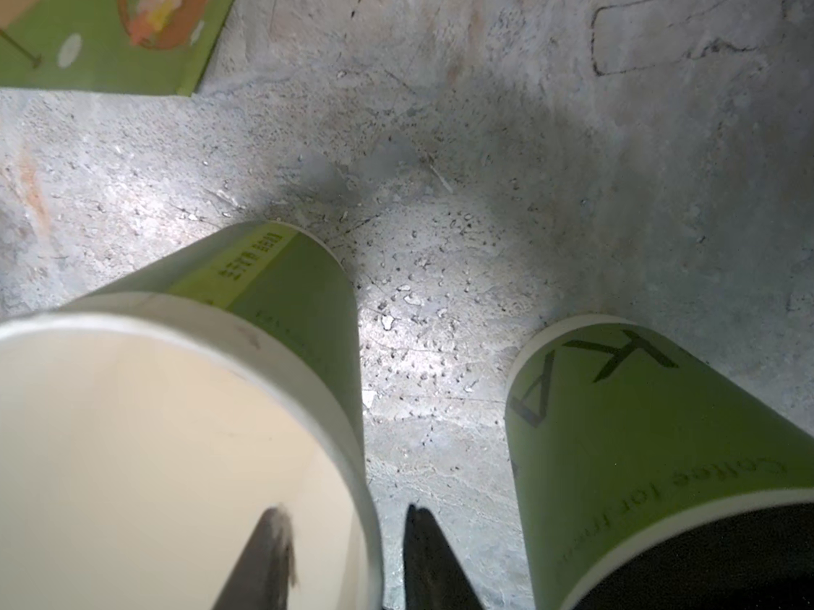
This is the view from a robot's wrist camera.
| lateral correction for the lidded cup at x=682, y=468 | right 7 cm |
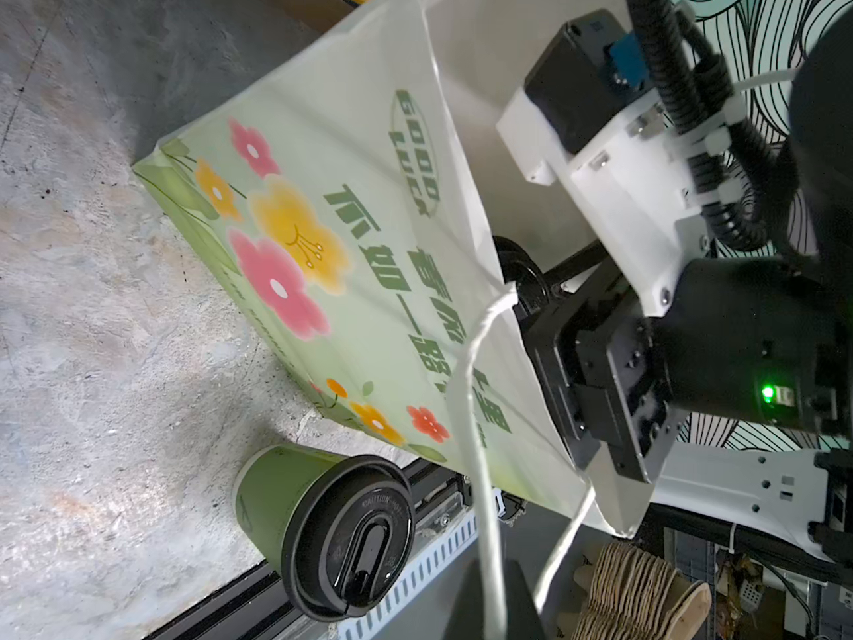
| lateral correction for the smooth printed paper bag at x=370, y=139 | left 3 cm |
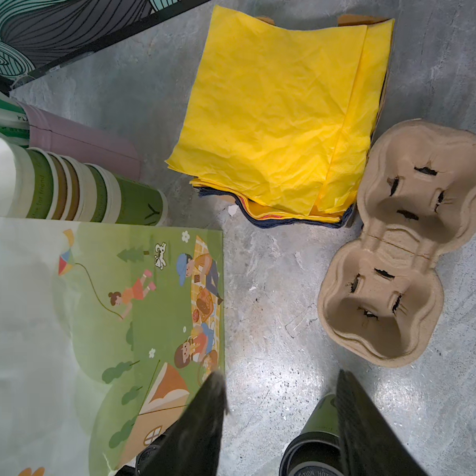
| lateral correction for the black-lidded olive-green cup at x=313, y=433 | right 3 cm |
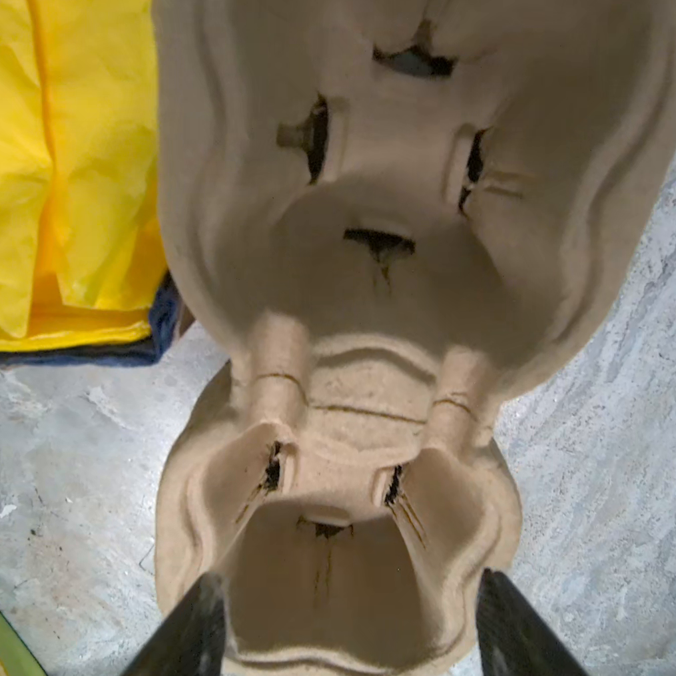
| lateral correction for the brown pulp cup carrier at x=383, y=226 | right 1 cm |
